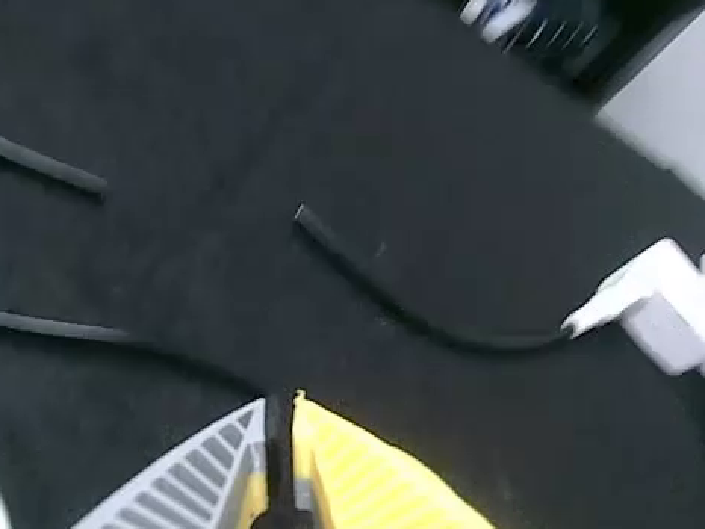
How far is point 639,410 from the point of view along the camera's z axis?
0.273 meters

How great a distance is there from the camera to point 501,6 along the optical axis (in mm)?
805

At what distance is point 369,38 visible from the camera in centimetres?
33.1

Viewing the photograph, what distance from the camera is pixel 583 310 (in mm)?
278

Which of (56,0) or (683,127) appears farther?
(683,127)

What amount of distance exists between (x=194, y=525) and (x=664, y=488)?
216 millimetres

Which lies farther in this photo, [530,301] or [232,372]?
[530,301]

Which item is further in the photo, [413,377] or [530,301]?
[530,301]

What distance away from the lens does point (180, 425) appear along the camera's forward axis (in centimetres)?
17.6

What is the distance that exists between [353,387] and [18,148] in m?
0.122

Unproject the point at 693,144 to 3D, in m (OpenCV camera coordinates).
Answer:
(0.776, -0.273, 1.635)

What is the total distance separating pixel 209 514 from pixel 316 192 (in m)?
0.169

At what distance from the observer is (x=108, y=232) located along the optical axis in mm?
198

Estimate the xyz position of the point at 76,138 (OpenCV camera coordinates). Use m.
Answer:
(-0.086, -0.039, 0.212)

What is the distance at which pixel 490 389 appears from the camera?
239mm

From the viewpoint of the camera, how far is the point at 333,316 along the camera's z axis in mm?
222

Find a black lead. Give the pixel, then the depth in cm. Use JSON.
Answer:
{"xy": [29, 324], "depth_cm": 16.8}

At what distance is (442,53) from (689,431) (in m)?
0.209
